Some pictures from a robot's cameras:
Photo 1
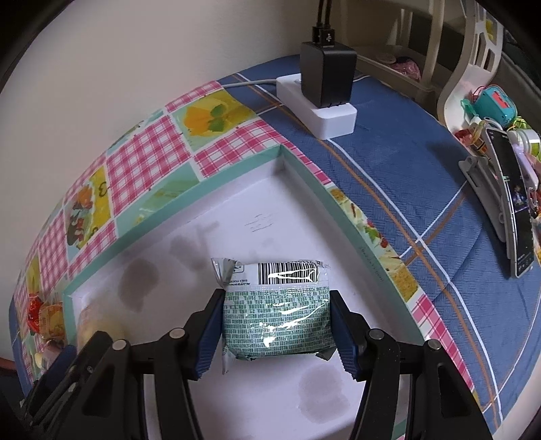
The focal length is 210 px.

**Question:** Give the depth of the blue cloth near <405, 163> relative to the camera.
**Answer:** about 173 millimetres

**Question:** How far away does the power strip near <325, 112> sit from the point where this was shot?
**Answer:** about 174 millimetres

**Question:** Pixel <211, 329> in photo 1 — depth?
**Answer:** about 87 millimetres

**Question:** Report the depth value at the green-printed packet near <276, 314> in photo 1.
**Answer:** about 102 millimetres

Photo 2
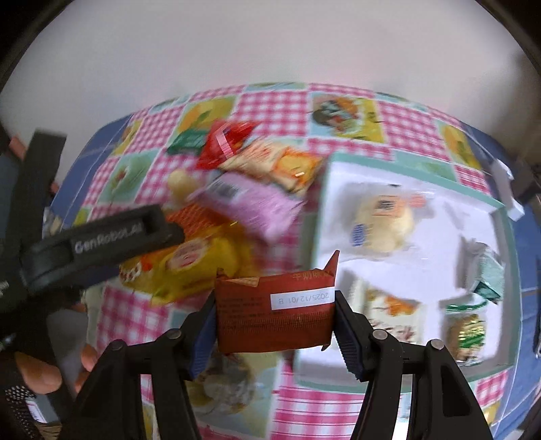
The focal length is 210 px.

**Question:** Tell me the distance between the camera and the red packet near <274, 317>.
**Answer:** about 101 millimetres

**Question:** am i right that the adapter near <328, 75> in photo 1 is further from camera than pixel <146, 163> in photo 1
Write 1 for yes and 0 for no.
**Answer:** 0

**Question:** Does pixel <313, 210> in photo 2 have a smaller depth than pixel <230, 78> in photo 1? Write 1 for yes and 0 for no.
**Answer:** 1

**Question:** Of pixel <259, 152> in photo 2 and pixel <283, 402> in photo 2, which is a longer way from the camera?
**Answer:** pixel <259, 152> in photo 2

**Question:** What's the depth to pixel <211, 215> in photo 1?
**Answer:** about 174 millimetres

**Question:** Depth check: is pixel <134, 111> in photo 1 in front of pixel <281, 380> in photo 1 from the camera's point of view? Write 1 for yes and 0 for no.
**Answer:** 0

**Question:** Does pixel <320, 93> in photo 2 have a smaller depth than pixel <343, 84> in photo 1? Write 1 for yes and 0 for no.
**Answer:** 0

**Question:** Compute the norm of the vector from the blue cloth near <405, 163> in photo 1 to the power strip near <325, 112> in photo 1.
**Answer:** about 97 millimetres

